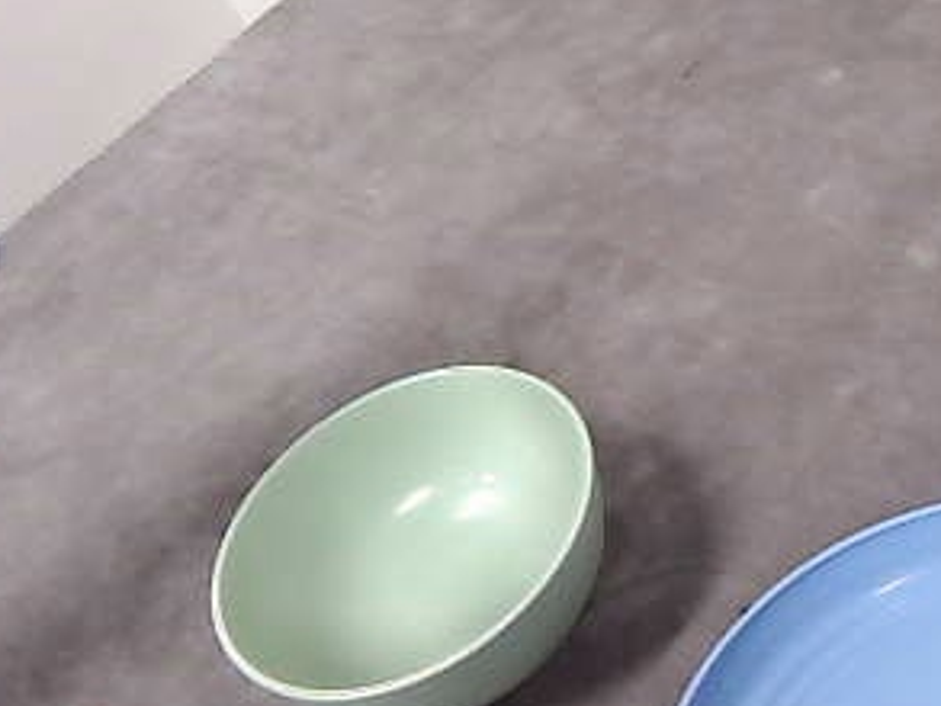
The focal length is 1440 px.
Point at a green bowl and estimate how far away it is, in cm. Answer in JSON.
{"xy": [412, 556], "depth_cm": 52.6}
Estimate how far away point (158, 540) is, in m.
0.59
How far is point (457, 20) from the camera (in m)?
0.81
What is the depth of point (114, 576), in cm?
58.7
